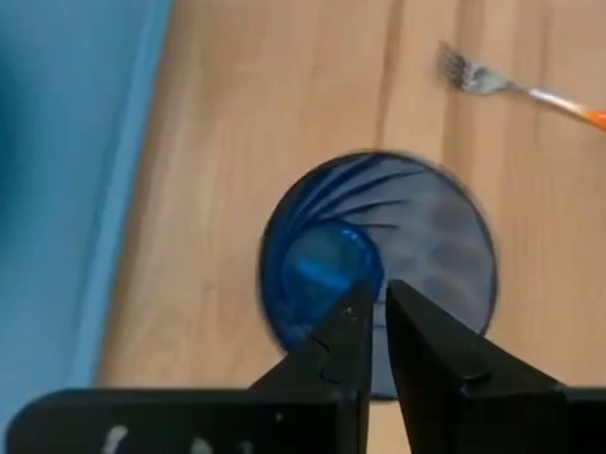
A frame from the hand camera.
<question>Is the part of the tray seen at (66,40) lost if only the left half of the frame is kept?
Options: yes | no</question>
<answer>no</answer>
<question>For someone standing in front of the camera and facing it, is the tray seen at (66,40) to their left or right?
Options: left | right</question>
<answer>right</answer>
